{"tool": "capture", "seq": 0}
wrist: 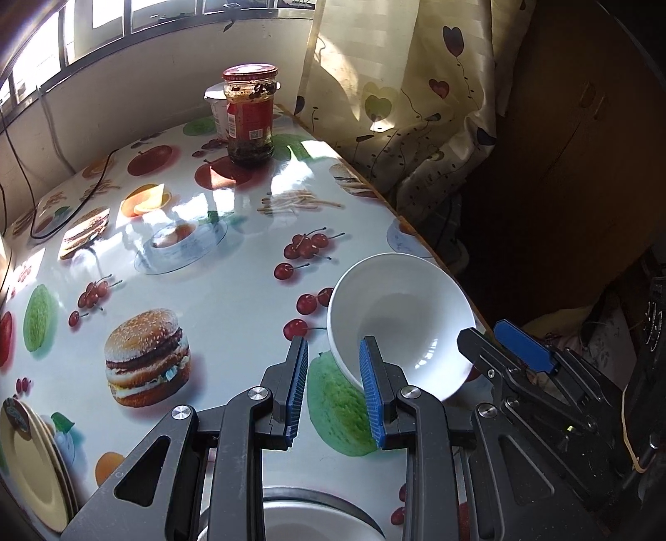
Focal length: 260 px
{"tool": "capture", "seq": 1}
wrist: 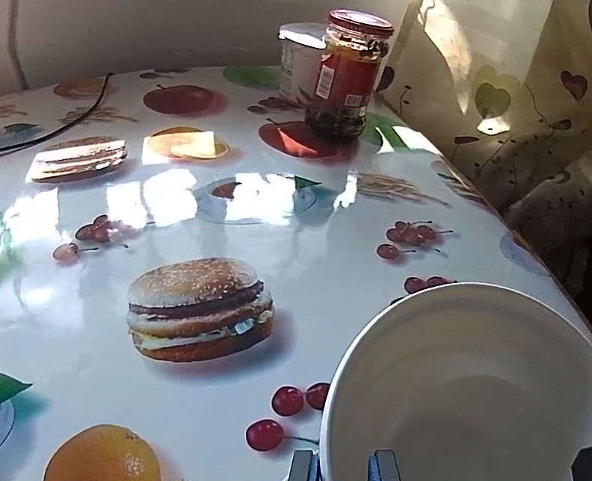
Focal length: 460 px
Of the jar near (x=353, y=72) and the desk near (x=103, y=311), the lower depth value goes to the desk.
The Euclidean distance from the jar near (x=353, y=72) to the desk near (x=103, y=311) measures 31.6 centimetres.
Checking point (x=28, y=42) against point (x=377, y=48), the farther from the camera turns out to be point (x=28, y=42).
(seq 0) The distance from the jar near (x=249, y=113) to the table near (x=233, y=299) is 21.3 centimetres.
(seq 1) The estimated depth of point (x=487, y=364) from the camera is 15.0 centimetres.
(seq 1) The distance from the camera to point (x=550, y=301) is 34.9 centimetres.
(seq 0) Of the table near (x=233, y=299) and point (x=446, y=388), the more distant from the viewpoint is the table near (x=233, y=299).
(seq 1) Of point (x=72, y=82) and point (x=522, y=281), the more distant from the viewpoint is point (x=72, y=82).
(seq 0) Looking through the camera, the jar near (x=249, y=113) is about 24.0 centimetres away.
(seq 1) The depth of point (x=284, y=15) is 61.6 centimetres.
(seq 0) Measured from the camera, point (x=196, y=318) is 19.7 centimetres away.
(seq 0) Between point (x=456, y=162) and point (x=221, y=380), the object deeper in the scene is point (x=456, y=162).
